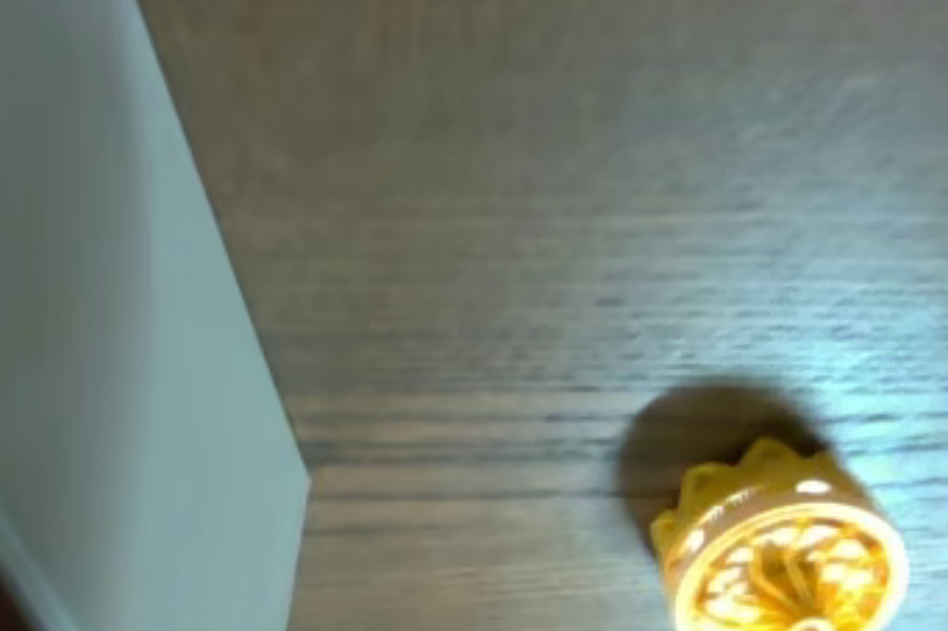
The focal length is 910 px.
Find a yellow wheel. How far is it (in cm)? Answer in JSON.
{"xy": [779, 546], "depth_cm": 18.5}
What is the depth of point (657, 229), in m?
0.172
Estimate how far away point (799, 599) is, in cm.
18.9
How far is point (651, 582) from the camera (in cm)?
21.9
